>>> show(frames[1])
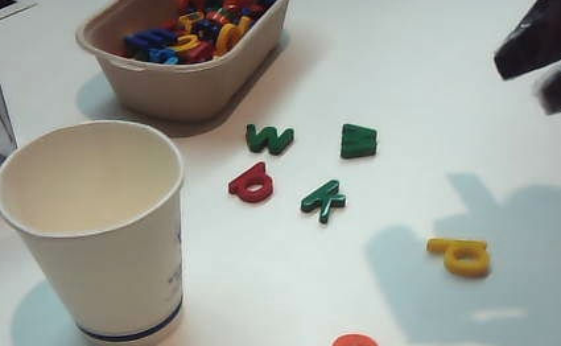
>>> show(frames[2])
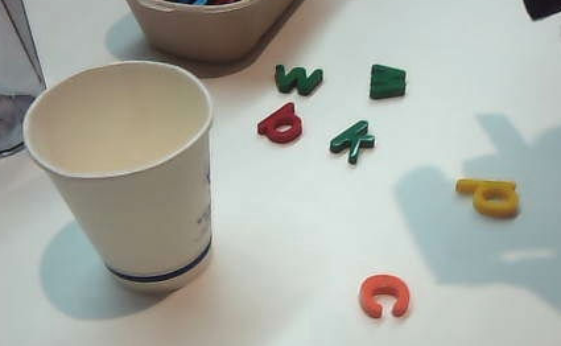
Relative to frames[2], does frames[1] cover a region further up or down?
Up.
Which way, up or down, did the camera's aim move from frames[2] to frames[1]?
Up.
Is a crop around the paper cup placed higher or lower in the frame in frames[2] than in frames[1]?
Higher.
